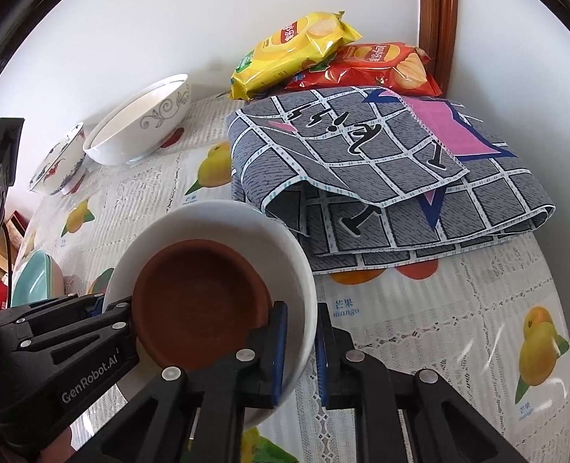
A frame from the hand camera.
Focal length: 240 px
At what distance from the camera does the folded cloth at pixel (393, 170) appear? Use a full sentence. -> Measured from the camera, the folded cloth at pixel (393, 170) is 6.3 inches away.
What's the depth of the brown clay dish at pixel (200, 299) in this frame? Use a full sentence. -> The brown clay dish at pixel (200, 299) sits 4.7 inches from the camera.
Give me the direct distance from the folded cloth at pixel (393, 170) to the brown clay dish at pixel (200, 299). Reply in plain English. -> Straight-line distance, the folded cloth at pixel (393, 170) to the brown clay dish at pixel (200, 299): 6.0 inches.
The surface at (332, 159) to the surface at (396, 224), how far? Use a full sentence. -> Taking depth into account, the surface at (332, 159) and the surface at (396, 224) are 2.5 inches apart.
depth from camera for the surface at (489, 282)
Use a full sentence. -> The range from the camera to the surface at (489, 282) is 5.0 inches.
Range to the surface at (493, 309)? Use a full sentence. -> The distance from the camera to the surface at (493, 309) comes out to 4.6 inches.
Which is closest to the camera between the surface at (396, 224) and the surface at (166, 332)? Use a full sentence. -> In this photo, of the surface at (396, 224) and the surface at (166, 332), the one closer to the camera is the surface at (166, 332).
